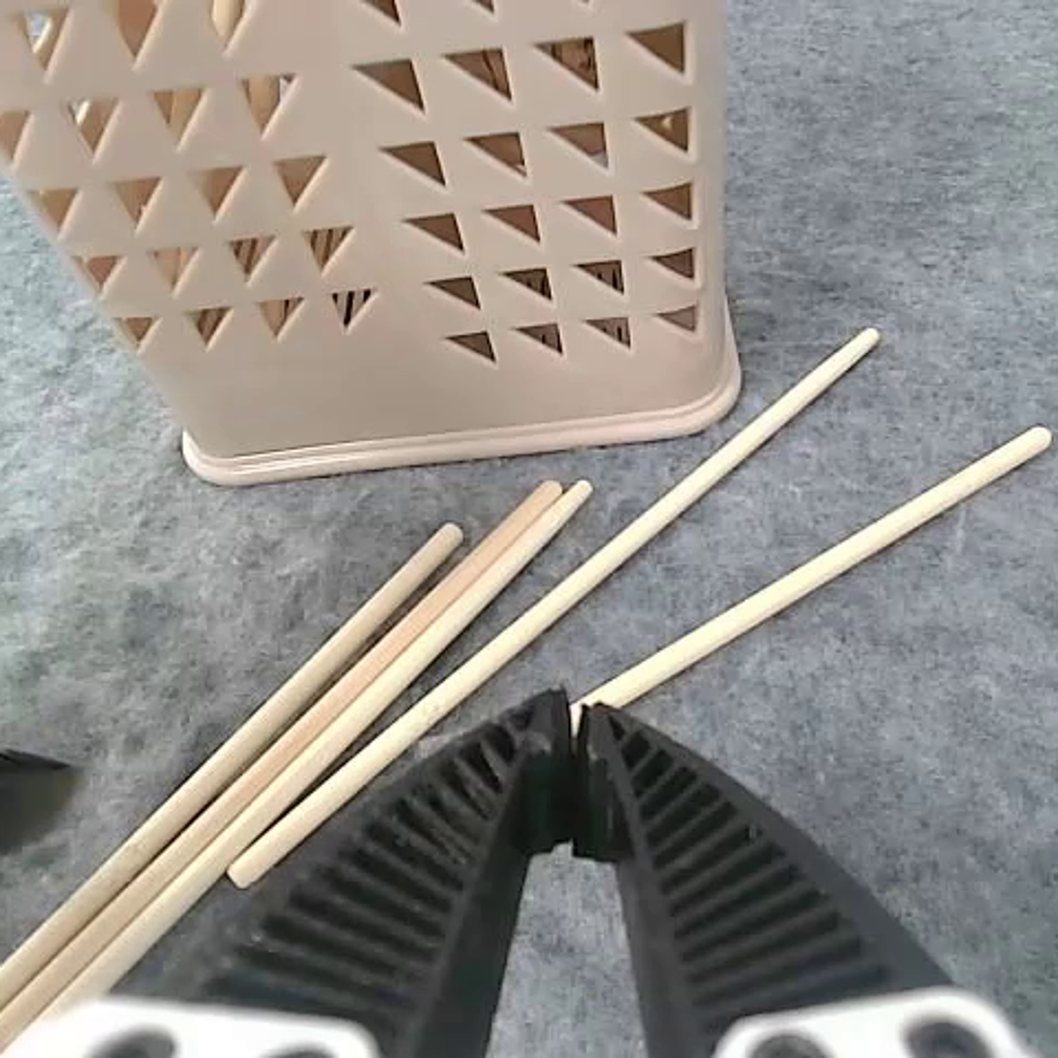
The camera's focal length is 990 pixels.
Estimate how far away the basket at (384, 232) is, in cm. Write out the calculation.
Actual span: about 13.6 cm
Opposite edges: (54, 241), (721, 241)
Span in pixels = 721 - 54 = 667 px
Distance = focal length * actual span / span in pixels = 990 * 13.6 / 667 = 20.2 cm
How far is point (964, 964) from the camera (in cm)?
16.8
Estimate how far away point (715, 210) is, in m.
0.210
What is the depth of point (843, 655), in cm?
20.1
